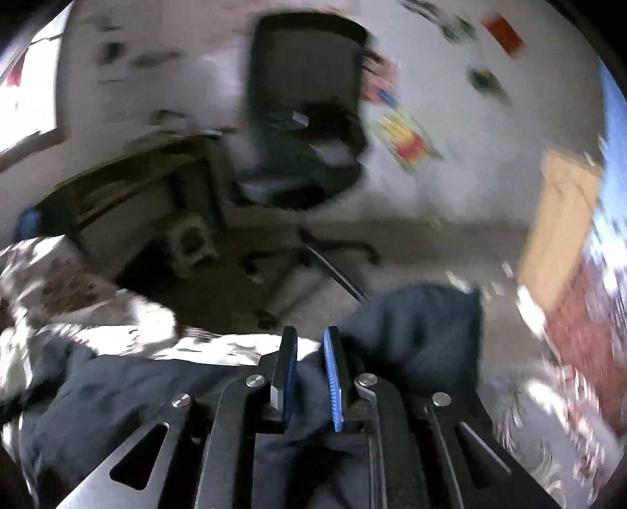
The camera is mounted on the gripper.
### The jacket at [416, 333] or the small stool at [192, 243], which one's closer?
the jacket

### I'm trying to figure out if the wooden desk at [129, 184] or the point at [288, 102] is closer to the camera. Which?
the point at [288, 102]

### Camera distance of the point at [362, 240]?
134.9 cm

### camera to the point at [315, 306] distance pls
92.8 cm

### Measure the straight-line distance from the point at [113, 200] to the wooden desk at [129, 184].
13.0 cm

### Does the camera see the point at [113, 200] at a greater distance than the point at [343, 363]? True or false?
true

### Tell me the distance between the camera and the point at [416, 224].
147.8 cm

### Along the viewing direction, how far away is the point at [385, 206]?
150.3 cm

